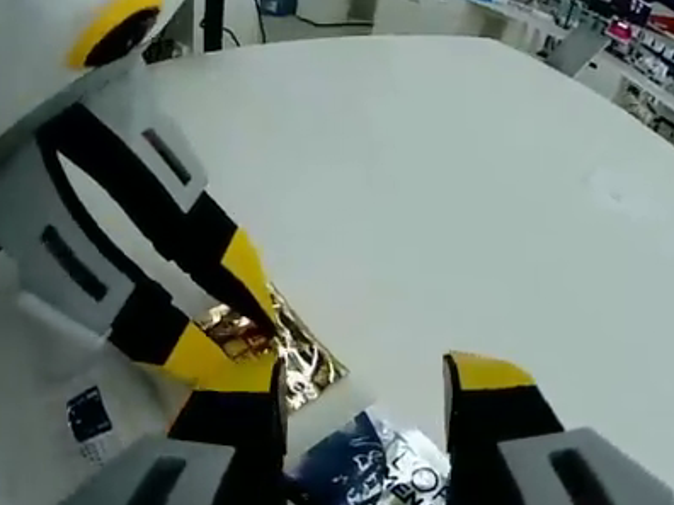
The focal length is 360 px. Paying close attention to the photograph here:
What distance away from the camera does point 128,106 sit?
105 millimetres

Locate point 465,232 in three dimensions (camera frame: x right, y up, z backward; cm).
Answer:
(8.8, 1.3, -23.6)

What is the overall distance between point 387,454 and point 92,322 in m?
0.12

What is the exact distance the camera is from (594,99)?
0.60m

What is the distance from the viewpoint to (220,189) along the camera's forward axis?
23.1 cm

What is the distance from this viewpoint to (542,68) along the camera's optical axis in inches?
26.46

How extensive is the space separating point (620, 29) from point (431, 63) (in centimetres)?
445.8

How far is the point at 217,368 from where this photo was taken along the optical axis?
0.401 ft

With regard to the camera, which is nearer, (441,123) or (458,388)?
(458,388)

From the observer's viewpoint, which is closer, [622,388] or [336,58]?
[622,388]

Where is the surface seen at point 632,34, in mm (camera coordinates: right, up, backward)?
(3569, 2495, -2586)

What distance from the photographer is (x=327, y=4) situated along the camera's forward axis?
2909mm

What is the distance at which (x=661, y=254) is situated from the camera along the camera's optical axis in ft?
0.82

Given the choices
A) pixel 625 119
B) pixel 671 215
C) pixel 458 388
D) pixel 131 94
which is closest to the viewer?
pixel 458 388

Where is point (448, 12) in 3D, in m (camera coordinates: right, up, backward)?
(0.760, 1.647, -1.984)

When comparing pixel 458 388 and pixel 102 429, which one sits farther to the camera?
pixel 102 429

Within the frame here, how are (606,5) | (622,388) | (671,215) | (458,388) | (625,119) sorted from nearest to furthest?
(458,388) < (622,388) < (671,215) < (625,119) < (606,5)

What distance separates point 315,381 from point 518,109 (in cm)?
45.4

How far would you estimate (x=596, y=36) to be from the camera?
119.8cm

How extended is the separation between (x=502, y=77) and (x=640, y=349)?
520 mm

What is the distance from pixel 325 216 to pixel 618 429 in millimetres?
228

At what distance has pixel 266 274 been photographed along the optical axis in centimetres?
19.2

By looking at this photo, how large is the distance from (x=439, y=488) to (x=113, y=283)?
145 millimetres
